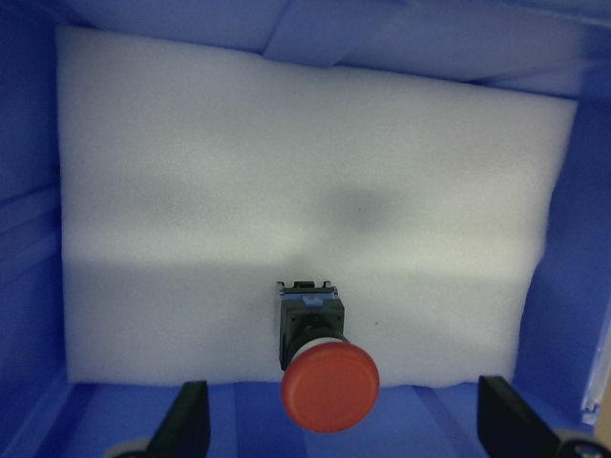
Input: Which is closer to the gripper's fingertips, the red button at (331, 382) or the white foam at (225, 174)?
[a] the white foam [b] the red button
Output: [b] the red button
